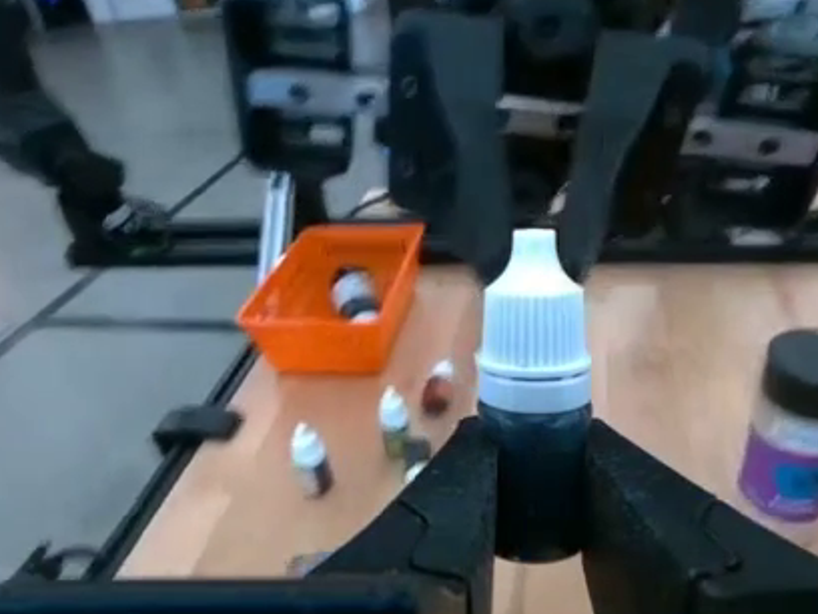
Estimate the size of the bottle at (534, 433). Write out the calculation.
Physical size: about 4.9 cm
Endpoints: (534, 229), (534, 560)
Size in pixels = 560 - 229 = 331 px
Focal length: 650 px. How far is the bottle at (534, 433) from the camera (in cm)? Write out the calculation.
Depth = focal length * physical size / size in pixels = 650 * 4.9 / 331 = 9.6 cm
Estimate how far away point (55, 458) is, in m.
1.683
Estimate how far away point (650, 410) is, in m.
0.439
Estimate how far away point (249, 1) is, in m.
0.178
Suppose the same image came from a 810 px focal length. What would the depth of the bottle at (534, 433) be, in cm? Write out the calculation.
Depth = focal length * physical size / size in pixels = 810 * 4.9 / 331 = 12.0 cm
